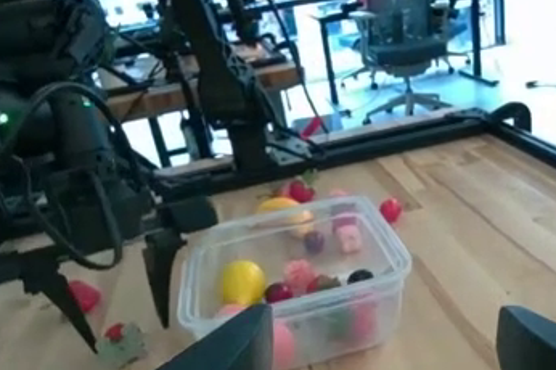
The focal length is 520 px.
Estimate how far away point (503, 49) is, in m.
4.105
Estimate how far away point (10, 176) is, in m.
0.355
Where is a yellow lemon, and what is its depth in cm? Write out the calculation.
Pixel: (243, 279)
Edges: (219, 283), (265, 283)
Apparent span = 265 - 219 = 46 px
Physical span ≈ 3.9 cm
Distance = focal length × physical span / apparent span = 520 × 3.9 / 46 = 44.1 cm
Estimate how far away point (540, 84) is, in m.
3.773
